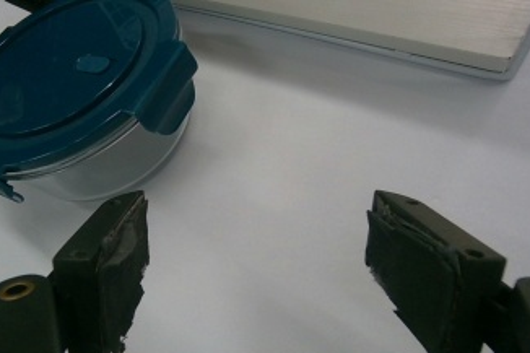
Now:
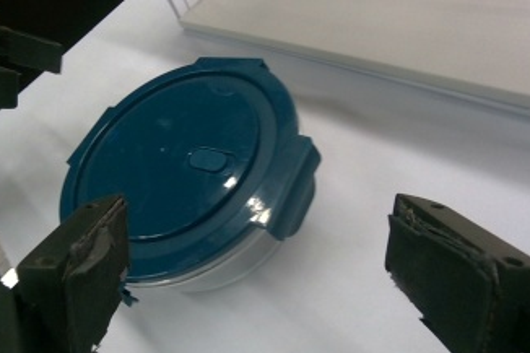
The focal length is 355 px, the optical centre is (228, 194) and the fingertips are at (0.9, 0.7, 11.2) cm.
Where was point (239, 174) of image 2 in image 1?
[119, 74]
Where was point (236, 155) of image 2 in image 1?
[118, 59]
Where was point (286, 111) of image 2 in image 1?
[168, 19]
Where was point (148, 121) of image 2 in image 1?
[44, 36]
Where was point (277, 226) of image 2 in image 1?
[147, 117]
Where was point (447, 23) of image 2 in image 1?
out of view
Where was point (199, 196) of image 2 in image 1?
[81, 95]
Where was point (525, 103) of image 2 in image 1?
[391, 43]
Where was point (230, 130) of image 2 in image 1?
[116, 39]
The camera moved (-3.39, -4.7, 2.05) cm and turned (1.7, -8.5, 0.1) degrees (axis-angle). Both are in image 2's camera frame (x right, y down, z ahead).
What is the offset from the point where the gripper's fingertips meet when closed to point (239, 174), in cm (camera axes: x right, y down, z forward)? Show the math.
Match in image 1: (119, 74)
Lens distortion: small
Corrected for the turn = (119, 74) rotated by (-1.7, 8.5, -0.1) degrees = (175, 90)
Parallax in y = 90 − 174 = -84 px
Pixels from centre = 90 − 194 = -104 px
Depth = (focal length × move down − pixels from centre × move ahead) / parallax = (355 × (-4.7) − (-104) × 2.05) / (-84) = (-1668.5 − (-213.2)) / (-84) = -1455.3 / (-84) = 17.3 cm
Right of the camera = (x − centre x) × depth / focal length = (239 − 228) × 17.3 / 355 = 0.5 cm
Down from the camera = (y − centre y) × depth / focal length = (174 − 194) × 17.3 / 355 = -1.0 cm
From the fingertips = (right, down, depth) − fingertips = (0.5, -1.0, 17.3) − (0.9, 0.7, 11.2) = (-0.4, -1.7, 6.1) cm
Would the fingertips close on that exact spot? no
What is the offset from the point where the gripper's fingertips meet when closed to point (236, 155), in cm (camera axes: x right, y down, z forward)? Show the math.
Match in image 1: (118, 59)
Lens distortion: small
Corrected for the turn = (118, 59) rotated by (-1.7, 8.5, -0.1) degrees = (174, 75)
Parallax in y = 75 − 155 = -80 px
Pixels from centre = 75 − 194 = -119 px
Depth = (focal length × move down − pixels from centre × move ahead) / parallax = (355 × (-4.7) − (-119) × 2.05) / (-80) = (-1668.5 − (-243.95)) / (-80) = -1424.55 / (-80) = 17.8 cm
Right of the camera = (x − centre x) × depth / focal length = (236 − 228) × 17.8 / 355 = 0.4 cm
Down from the camera = (y − centre y) × depth / focal length = (155 − 194) × 17.8 / 355 = -2.0 cm
From the fingertips = (right, down, depth) − fingertips = (0.4, -2.0, 17.8) − (0.9, 0.7, 11.2) = (-0.5, -2.7, 6.6) cm
Would the fingertips close on that exact spot? no
